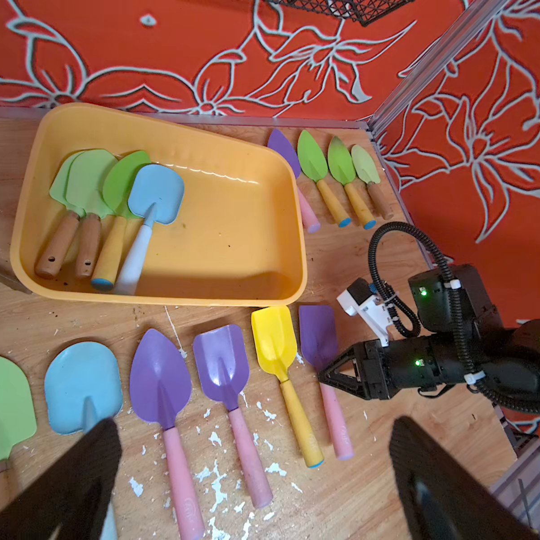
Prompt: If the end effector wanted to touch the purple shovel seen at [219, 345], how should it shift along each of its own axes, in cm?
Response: 4.5 left, 19.2 down and 25.4 forward

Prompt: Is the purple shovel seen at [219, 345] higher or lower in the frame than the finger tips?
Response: Higher

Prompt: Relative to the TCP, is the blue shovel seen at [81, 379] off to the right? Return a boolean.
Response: False

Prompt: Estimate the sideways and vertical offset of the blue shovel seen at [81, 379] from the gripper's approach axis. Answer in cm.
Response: 19.3 left and 17.8 down

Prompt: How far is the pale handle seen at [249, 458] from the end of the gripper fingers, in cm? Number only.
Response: 32.6

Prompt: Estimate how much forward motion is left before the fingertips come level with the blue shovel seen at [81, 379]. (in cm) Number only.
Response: 18.6

